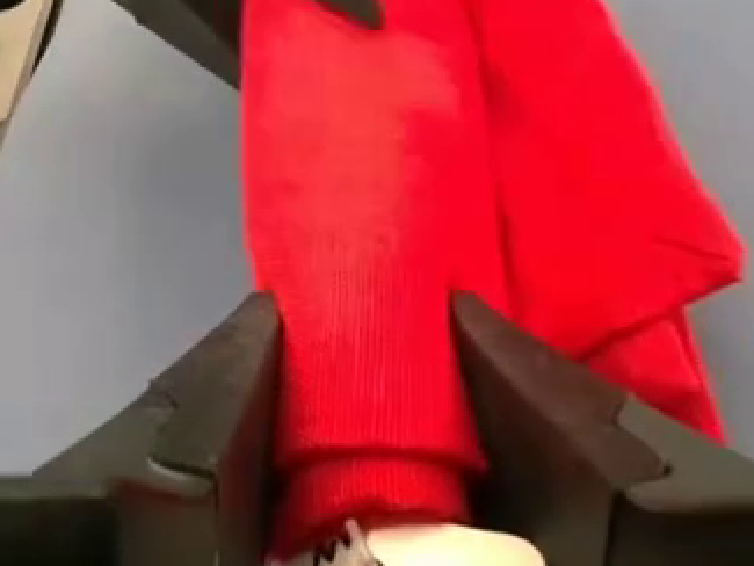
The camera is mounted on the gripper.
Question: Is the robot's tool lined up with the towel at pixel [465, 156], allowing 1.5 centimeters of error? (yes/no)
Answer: no

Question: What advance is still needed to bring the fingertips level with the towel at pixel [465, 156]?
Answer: 1.0 centimeters

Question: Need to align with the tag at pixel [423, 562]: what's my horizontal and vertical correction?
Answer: right by 0.3 centimeters, down by 0.6 centimeters

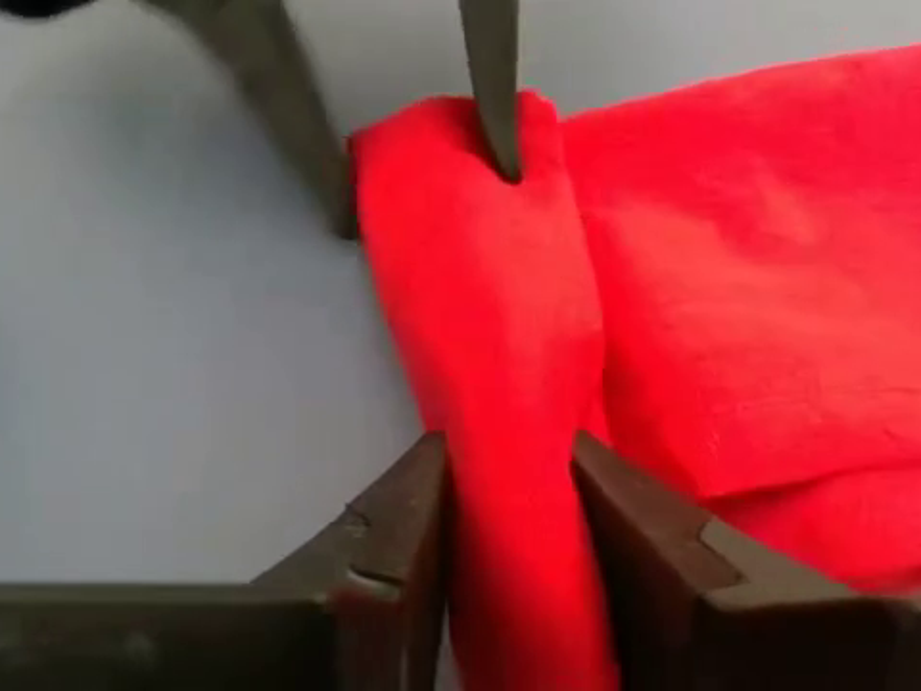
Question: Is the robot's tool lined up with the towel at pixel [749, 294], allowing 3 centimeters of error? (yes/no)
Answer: no

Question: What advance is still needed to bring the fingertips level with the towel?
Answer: 3.5 centimeters

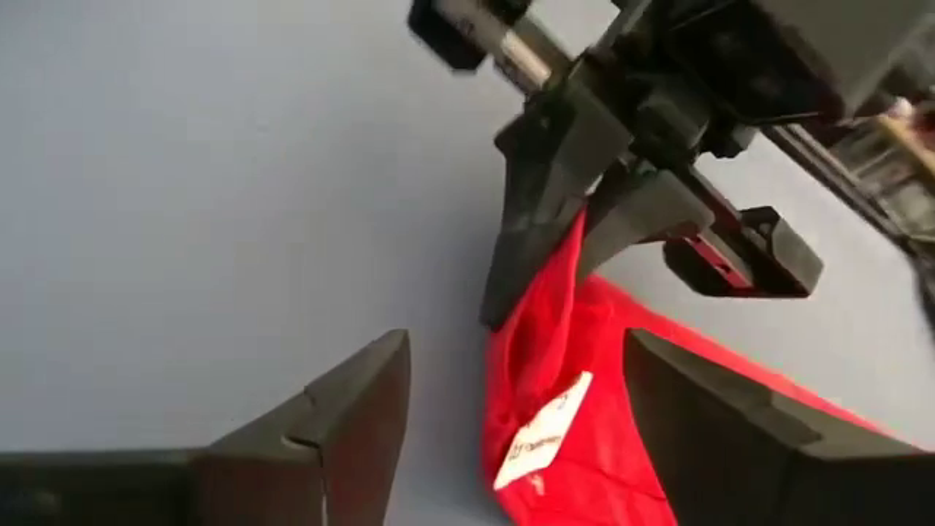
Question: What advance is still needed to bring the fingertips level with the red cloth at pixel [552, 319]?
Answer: 2.7 centimeters

